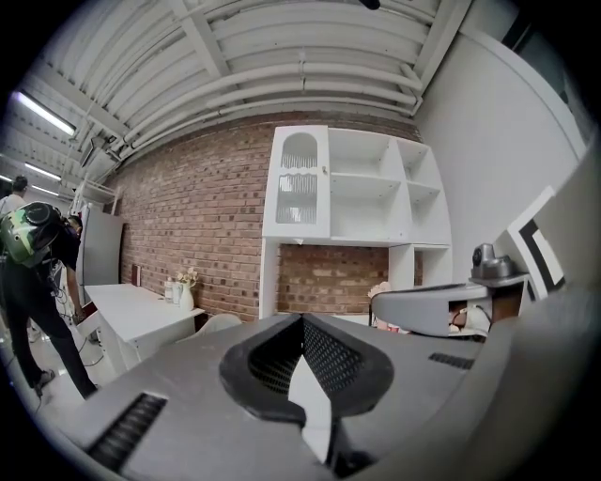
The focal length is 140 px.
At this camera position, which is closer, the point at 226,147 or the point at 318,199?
the point at 318,199

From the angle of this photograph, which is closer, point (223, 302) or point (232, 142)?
point (223, 302)

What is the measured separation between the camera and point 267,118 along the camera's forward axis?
45.25 inches

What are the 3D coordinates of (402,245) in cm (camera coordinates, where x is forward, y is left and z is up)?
(68.1, -54.2, -2.3)

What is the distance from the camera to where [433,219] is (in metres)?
0.71

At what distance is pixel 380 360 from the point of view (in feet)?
0.14

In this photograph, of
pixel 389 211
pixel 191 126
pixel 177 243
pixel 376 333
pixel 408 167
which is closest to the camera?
pixel 376 333

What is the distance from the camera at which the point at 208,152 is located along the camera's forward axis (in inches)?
44.87

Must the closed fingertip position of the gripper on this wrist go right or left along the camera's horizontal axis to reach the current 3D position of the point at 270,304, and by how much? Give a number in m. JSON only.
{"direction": "left", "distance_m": 0.185}

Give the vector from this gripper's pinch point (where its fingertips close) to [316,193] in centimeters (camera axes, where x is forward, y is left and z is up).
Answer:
(53.7, -6.1, 27.6)

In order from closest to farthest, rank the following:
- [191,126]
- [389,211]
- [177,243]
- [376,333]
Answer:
[376,333] < [389,211] < [177,243] < [191,126]

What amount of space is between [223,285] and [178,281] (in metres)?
0.34

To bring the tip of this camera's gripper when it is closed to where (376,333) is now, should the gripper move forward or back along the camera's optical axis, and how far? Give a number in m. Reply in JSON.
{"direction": "back", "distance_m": 0.045}

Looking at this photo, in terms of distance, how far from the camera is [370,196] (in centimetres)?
86.0

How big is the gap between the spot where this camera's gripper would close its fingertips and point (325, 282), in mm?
844

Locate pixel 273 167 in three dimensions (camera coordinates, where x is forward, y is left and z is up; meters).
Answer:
(0.680, 0.147, 0.381)

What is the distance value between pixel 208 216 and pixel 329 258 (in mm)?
1003

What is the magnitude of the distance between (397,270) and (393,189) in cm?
46.9

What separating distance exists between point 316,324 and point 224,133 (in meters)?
1.78

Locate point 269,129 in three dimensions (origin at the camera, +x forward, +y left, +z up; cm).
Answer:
(112.2, 31.2, 105.9)

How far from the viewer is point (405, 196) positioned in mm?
643

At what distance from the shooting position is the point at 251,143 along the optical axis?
1109 mm

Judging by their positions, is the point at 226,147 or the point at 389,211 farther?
the point at 226,147

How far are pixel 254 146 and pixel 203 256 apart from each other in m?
1.05

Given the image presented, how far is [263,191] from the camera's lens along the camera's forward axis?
1.03 metres

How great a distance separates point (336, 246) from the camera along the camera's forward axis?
93.6 cm

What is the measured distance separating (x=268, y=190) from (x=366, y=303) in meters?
0.93
